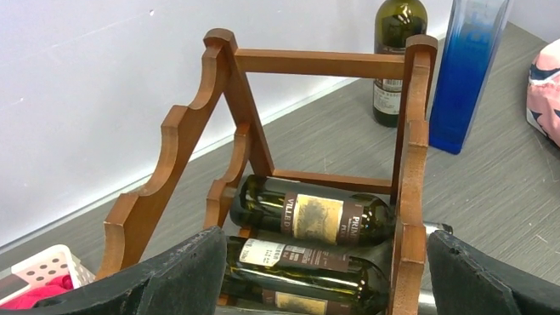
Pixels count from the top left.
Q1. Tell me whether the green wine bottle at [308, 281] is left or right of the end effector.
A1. Left.

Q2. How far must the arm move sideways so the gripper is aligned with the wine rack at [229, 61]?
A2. 104 mm left.

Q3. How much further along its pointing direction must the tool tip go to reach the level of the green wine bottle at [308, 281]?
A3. 106 mm.

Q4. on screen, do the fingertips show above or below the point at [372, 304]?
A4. Above.

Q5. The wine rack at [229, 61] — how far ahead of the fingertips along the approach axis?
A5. 270 mm.

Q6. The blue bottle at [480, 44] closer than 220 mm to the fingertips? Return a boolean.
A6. False

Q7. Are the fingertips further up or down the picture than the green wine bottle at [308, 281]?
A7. Up.

